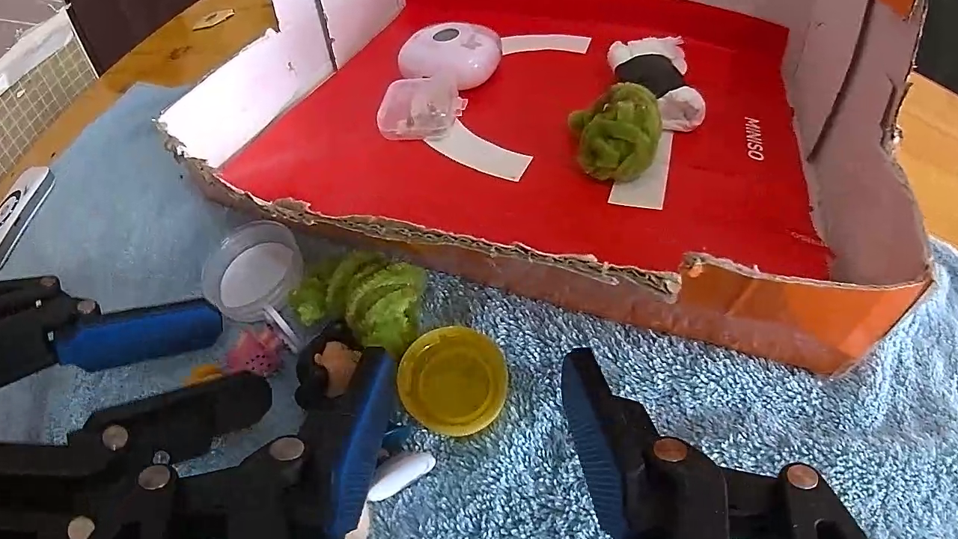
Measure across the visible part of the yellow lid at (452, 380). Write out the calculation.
Actual span ≈ 3.1 cm
Edge pixels: (452, 326), (452, 436)
Span in pixels = 436 - 326 = 110 px
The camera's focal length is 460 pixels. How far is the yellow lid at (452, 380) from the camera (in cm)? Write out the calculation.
Depth = focal length · actual span / span in pixels = 460 · 3.1 / 110 = 13.0 cm
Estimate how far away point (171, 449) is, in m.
0.087
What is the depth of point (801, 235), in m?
0.139
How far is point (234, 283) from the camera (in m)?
0.162
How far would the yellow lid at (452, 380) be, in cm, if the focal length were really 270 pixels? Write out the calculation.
Depth = focal length · actual span / span in pixels = 270 · 3.1 / 110 = 7.6 cm
